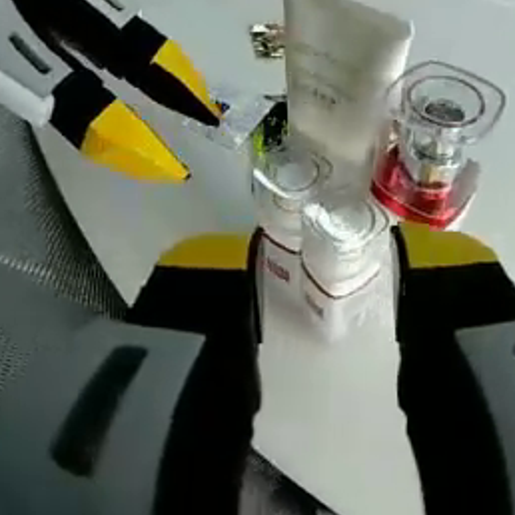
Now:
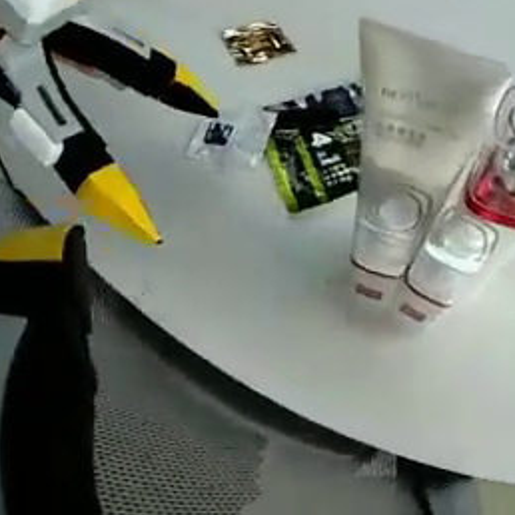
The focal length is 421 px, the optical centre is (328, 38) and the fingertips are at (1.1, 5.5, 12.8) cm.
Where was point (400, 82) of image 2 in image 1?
[314, 40]
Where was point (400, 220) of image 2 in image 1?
[295, 183]
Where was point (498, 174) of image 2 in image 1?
[401, 158]
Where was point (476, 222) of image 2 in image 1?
[373, 206]
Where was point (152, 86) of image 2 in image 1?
[130, 65]
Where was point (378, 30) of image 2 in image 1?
out of view
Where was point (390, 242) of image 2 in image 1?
[287, 208]
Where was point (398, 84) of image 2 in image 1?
[312, 42]
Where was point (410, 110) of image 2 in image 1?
[320, 70]
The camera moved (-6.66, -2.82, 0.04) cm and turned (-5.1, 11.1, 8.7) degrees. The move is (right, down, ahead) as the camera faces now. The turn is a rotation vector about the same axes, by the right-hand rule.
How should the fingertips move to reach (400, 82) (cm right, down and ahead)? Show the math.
Match in image 1: (314, 40)
Lens distortion: small
With the camera's turn undone = (314, 40) rotated by (5.1, -11.1, -8.7) degrees = (228, 11)
Disparity in x = 228 − 400 = -172 px
Pixels from centre = 228 − 328 = -100 px
Depth = (focal length × move right − pixels from centre × move ahead) ÷ disparity = (421 × (-6.66) − (-100) × 0.04) ÷ (-172) = (-2803.86 − (-4)) ÷ (-172) = -2799.86 ÷ (-172) = 16.3 cm
Right of the camera = (x − centre x) × depth ÷ focal length = (400 − 328) × 16.3 ÷ 421 = 2.8 cm
Down from the camera = (y − centre y) × depth ÷ focal length = (82 − 38) × 16.3 ÷ 421 = 1.7 cm
Offset = (right, down, depth) − fingertips = (2.8, 1.7, 16.3) − (1.1, 5.5, 12.8) = (1.7, -3.8, 3.5) cm
Between the fingers? no
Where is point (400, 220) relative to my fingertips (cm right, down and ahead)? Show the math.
Match in image 1: (295, 183)
Lens distortion: large, but it mostly cancels out here
With the camera's turn undone = (295, 183) rotated by (5.1, -11.1, -8.7) degrees = (233, 155)
Disparity in x = 233 − 400 = -167 px
Pixels from centre = 233 − 328 = -95 px
Depth = (focal length × move right − pixels from centre × move ahead) ÷ disparity = (421 × (-6.66) − (-95) × 0.04) ÷ (-167) = (-2803.86 − (-3.8)) ÷ (-167) = -2800.06 ÷ (-167) = 16.8 cm
Right of the camera ≈ 3.1 cm
Down from the camera ≈ 7.9 cm
Offset = (right, down, depth) − fingertips = (3.1, 7.9, 16.8) − (1.1, 5.5, 12.8) = (2.0, 2.4, 4.0) cm
Between the fingers? no
